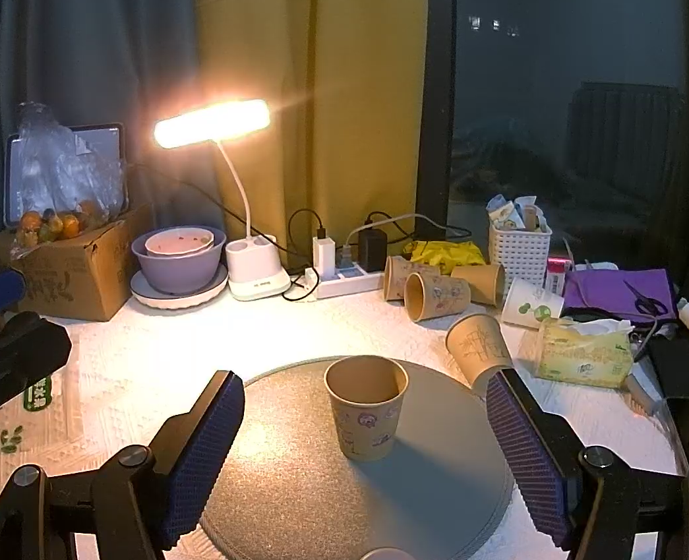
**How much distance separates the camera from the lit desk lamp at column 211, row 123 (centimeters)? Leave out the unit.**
48

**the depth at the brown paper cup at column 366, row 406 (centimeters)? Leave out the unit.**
31

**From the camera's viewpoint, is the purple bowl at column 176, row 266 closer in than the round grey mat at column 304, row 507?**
No.

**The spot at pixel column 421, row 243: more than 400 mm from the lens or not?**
Yes.

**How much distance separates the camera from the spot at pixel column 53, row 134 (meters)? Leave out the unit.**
0.54

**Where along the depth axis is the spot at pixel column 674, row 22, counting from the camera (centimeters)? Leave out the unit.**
65

